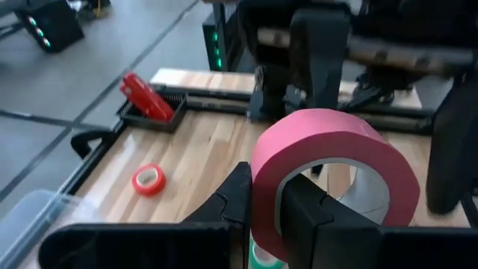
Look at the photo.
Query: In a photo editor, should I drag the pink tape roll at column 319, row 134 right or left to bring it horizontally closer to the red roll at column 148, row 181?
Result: Left
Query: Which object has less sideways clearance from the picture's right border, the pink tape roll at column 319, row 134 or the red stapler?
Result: The pink tape roll
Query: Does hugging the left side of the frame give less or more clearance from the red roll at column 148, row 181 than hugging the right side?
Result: Less
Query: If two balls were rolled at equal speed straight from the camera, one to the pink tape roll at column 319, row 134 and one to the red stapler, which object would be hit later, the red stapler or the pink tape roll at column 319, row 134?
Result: The red stapler
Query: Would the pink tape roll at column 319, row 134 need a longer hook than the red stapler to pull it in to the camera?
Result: No
